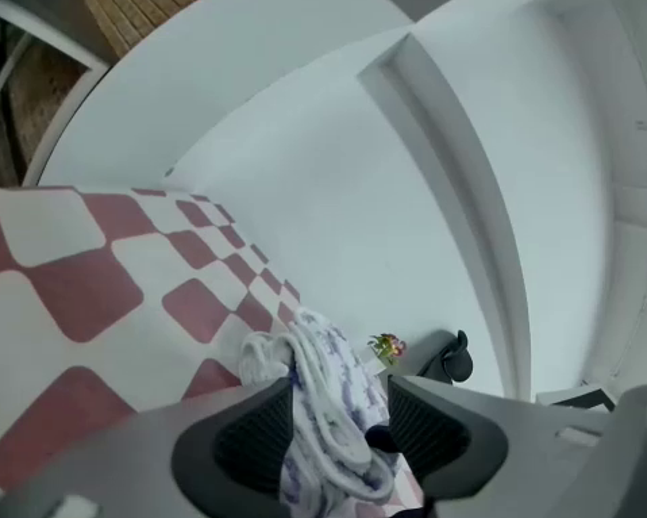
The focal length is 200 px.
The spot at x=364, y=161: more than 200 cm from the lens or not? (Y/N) N
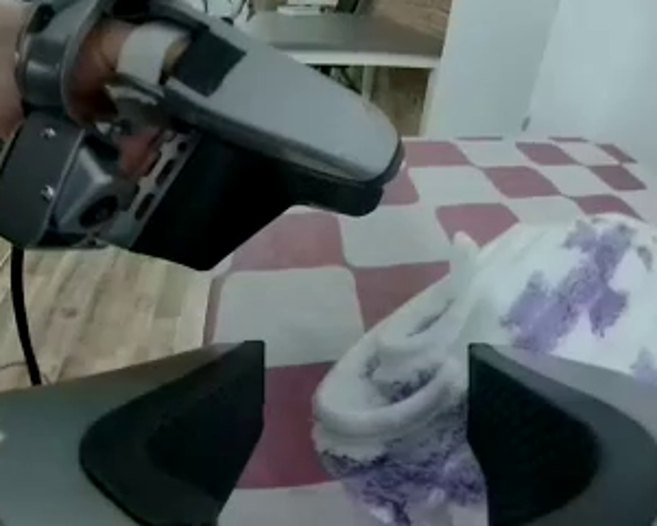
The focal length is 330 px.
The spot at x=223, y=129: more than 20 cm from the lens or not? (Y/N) N
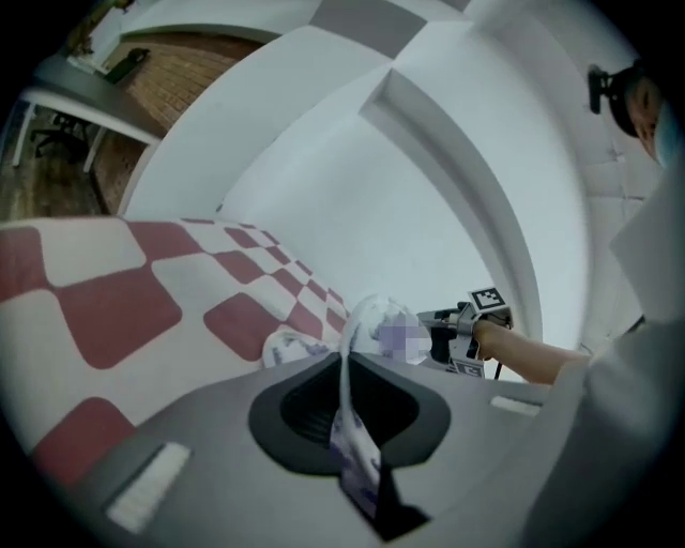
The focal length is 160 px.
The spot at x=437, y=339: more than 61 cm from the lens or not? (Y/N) N
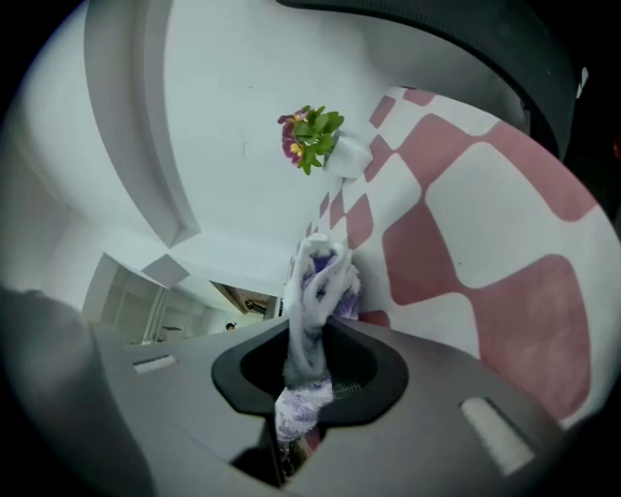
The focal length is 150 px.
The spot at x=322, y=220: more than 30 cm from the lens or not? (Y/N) Y
